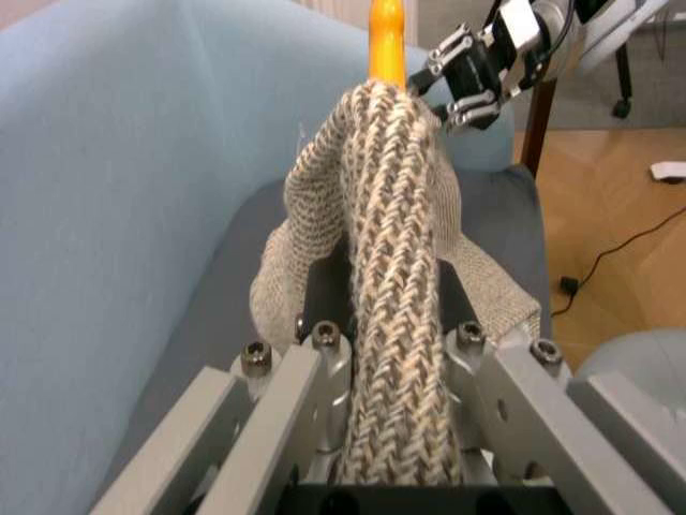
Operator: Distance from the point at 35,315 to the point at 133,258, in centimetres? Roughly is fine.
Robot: 15 centimetres
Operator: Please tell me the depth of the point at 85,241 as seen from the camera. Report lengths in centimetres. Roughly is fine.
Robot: 48 centimetres
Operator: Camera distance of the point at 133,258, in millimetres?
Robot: 555 millimetres
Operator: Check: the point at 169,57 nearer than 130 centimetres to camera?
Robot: yes
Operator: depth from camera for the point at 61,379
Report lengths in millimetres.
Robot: 458 millimetres
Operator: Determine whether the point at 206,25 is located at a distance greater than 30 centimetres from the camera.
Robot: yes
